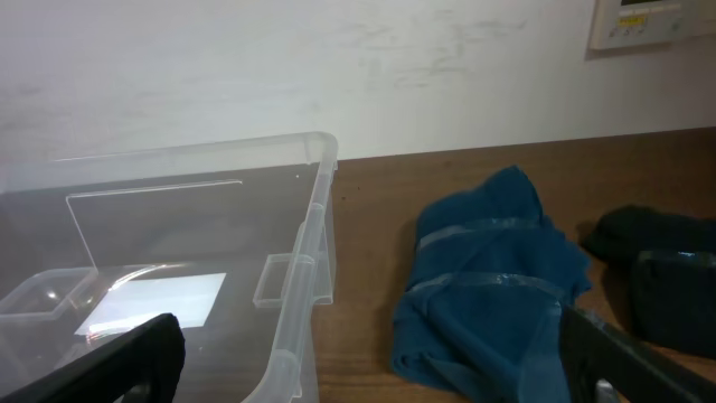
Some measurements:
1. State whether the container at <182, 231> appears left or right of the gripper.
left
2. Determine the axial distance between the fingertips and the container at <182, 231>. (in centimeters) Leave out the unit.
26.8
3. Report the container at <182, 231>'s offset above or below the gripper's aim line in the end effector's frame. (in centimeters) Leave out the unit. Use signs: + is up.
-12.1
